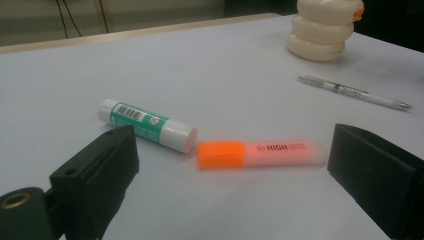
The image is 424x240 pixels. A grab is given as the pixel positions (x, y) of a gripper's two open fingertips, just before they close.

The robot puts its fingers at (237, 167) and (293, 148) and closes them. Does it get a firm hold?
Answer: No

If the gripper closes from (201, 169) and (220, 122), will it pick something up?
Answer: No

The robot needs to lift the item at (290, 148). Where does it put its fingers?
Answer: [[260, 140], [274, 176]]

